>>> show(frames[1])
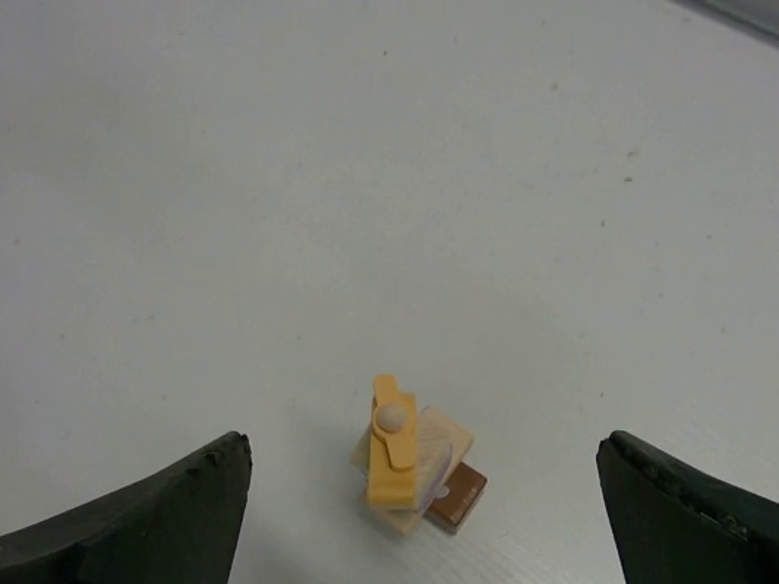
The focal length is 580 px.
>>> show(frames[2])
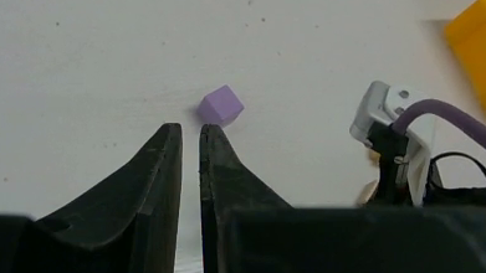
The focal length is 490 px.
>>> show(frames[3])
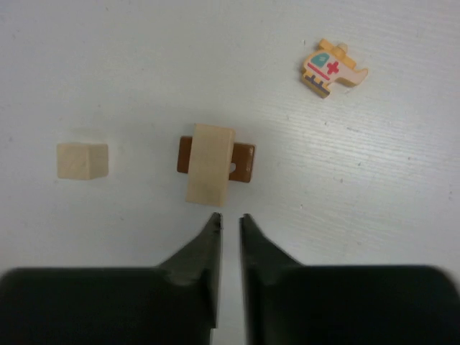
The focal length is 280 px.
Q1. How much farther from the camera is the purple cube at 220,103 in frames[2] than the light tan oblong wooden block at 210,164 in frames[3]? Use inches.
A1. 9.0 inches.

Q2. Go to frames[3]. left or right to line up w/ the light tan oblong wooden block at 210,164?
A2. Left.

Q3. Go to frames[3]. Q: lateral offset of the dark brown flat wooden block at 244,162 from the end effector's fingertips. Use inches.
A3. Right 0.4 inches.

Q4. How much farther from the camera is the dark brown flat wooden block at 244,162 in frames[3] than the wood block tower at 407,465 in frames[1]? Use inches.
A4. 1.4 inches.

